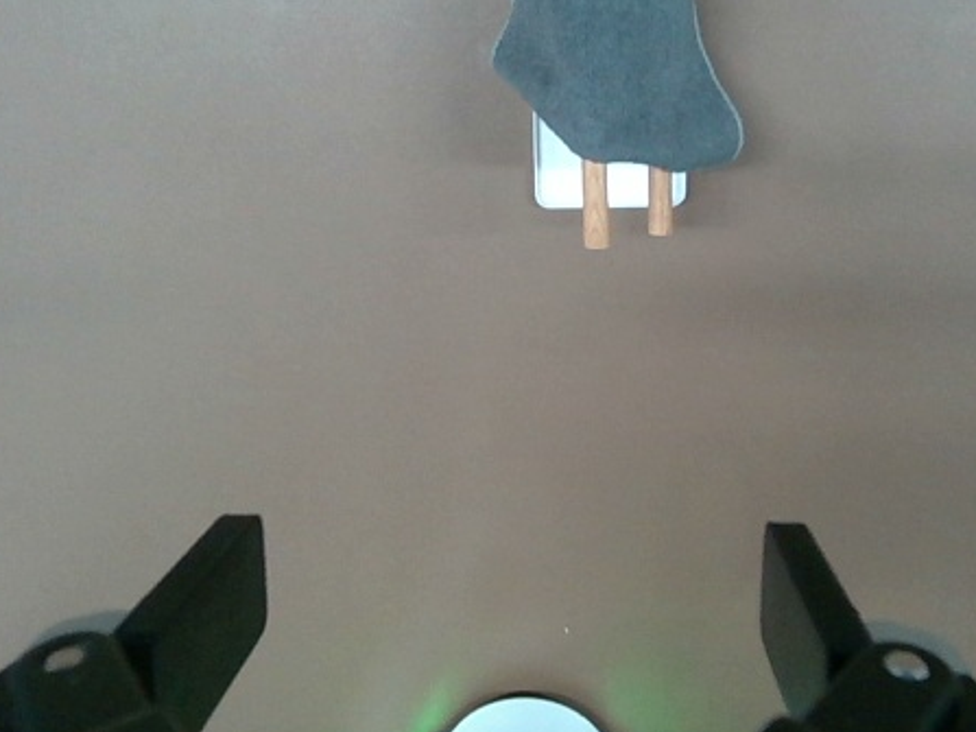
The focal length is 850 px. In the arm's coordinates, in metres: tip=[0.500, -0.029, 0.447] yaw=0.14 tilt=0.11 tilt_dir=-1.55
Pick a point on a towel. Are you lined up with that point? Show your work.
Towel: pixel (616, 64)
Where the gripper would land: (564, 210)
Offset right in the picture ≈ 0.033 m
Offset up in the picture ≈ 0.100 m
Picture right, in the arm's axes = (cos(yaw), sin(yaw)) = (cos(0.14), sin(0.14)) = (0.990, 0.140)
Picture up, in the arm's axes = (-sin(yaw), cos(yaw)) = (-0.140, 0.990)
Move = offset right * picture right + offset up * picture up = 0.033 * (0.990, 0.140) + 0.100 * (-0.140, 0.990) = (0.019, 0.104) m
Goal = tip + move = (0.500, -0.029) + (0.019, 0.104) = (0.519, 0.075) m
Length of the move = sqrt(0.019^2 + 0.104^2) = 0.106 m
Lined up (within 0.02 m)? 0.106 >= 0.02, so no
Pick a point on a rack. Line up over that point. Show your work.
Rack: pixel (594, 221)
Where the gripper would land: (564, 210)
Offset right in the picture ≈ 0.020 m
Offset up in the picture ≈ 0.013 m
Picture right, in the arm's axes = (cos(yaw), sin(yaw)) = (cos(0.14), sin(0.14)) = (0.990, 0.140)
Picture up, in the arm's axes = (-sin(yaw), cos(yaw)) = (-0.140, 0.990)
Move = offset right * picture right + offset up * picture up = 0.020 * (0.990, 0.140) + 0.013 * (-0.140, 0.990) = (0.018, 0.016) m
Goal = tip + move = (0.500, -0.029) + (0.018, 0.016) = (0.518, -0.013) m
Length of the move = sqrt(0.018^2 + 0.016^2) = 0.024 m
Lined up before the move (within 0.02 m)? 0.024 >= 0.02, so no
